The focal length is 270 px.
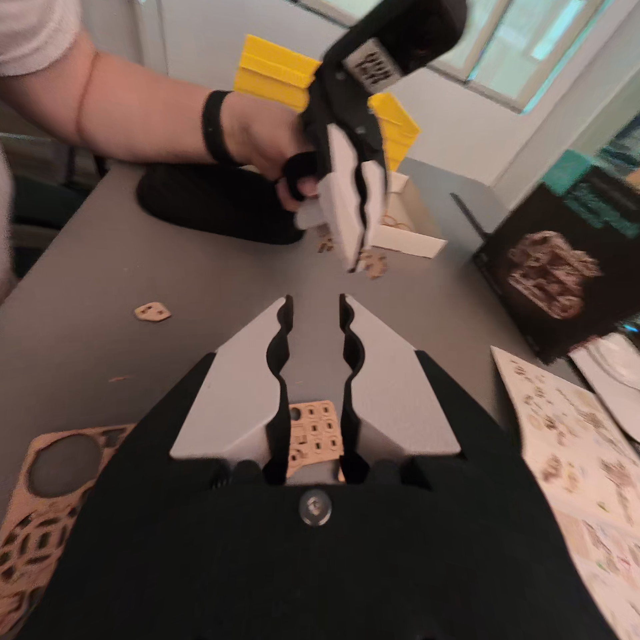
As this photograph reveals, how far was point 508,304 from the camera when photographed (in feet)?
1.246

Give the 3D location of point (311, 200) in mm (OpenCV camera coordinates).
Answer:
(-7, -96, 216)

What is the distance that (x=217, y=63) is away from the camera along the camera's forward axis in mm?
2073

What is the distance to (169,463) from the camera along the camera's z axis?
0.201 ft

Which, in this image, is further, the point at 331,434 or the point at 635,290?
the point at 635,290

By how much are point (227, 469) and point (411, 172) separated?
0.689m

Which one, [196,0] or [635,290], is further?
[196,0]

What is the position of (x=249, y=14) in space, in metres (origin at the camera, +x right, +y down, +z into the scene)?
(-0.501, -2.169, 1.907)

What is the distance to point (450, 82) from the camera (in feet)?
7.628

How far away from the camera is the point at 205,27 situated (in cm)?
192.5

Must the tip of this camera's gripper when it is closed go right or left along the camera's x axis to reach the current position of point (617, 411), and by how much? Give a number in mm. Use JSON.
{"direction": "right", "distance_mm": 358}

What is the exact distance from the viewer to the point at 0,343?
0.173 m

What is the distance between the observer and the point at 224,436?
6.7cm

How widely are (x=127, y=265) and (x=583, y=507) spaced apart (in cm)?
44.7

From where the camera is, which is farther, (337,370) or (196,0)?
(196,0)

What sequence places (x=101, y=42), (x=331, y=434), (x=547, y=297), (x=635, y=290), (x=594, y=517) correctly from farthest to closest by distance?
1. (x=101, y=42)
2. (x=547, y=297)
3. (x=635, y=290)
4. (x=594, y=517)
5. (x=331, y=434)

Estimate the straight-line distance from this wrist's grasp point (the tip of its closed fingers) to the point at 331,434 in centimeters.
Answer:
10.9

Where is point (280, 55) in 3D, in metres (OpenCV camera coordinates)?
(-0.071, -0.472, 0.480)

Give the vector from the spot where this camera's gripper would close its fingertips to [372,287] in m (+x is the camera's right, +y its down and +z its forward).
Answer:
(0.065, -0.026, 0.170)

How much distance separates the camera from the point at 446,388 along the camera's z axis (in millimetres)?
80

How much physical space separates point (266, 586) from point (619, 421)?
45.3 cm

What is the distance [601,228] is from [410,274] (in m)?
0.197

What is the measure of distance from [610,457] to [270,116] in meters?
0.447

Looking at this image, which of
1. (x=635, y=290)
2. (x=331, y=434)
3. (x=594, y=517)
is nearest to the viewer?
(x=331, y=434)

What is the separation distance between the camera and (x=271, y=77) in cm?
35.2

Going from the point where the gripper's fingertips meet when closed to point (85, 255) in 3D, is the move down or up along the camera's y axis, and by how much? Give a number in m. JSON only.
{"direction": "up", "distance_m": 0.042}

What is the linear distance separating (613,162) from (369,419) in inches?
167.85
